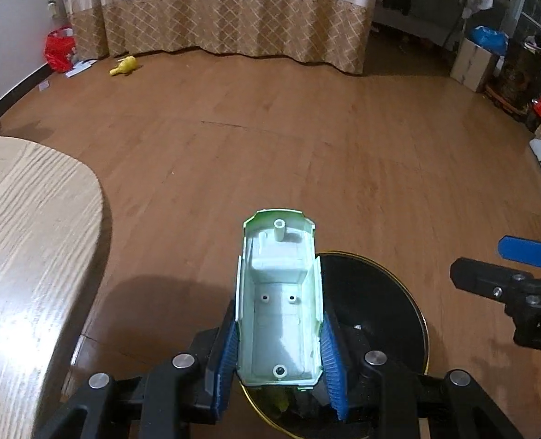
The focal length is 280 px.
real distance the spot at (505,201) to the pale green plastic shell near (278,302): 122.6 centimetres
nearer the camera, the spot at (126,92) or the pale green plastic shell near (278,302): the pale green plastic shell near (278,302)
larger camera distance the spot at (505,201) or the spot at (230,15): the spot at (230,15)
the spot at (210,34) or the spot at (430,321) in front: the spot at (430,321)
